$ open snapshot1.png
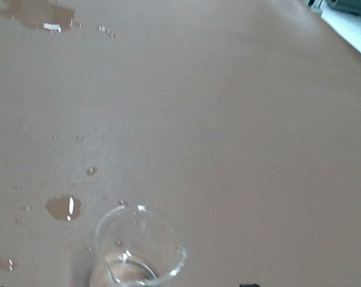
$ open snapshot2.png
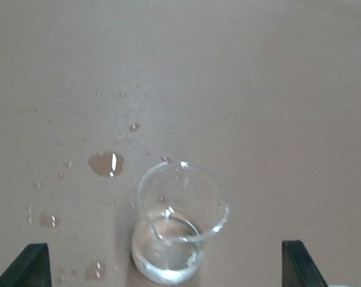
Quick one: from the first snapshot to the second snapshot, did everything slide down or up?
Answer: up
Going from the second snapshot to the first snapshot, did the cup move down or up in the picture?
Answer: down
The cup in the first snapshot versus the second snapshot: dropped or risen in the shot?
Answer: dropped
